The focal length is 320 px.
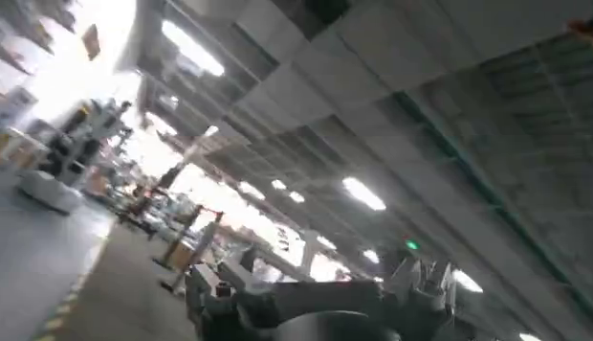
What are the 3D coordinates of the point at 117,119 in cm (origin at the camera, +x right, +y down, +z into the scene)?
(-245.3, -69.7, 437.2)

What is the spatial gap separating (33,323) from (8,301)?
0.193 metres

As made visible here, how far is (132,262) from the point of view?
374.0 cm

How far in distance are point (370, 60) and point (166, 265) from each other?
160.91 inches

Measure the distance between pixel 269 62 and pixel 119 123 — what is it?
256.9cm

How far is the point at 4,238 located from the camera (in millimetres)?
2227

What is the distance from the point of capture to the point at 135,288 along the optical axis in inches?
111.27

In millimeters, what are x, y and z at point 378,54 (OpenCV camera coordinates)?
(813, -1153, 3155)

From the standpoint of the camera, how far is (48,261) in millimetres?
2241

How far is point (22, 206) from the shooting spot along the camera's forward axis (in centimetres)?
329.0

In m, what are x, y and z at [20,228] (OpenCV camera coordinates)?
(-2.273, 0.476, 2.618)

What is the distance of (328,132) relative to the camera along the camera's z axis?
18.953 feet

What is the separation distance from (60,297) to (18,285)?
21.5 cm

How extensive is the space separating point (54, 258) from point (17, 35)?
2419 millimetres

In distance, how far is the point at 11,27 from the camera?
3105 mm

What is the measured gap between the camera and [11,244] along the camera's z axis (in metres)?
2.190

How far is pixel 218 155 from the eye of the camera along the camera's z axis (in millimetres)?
9854
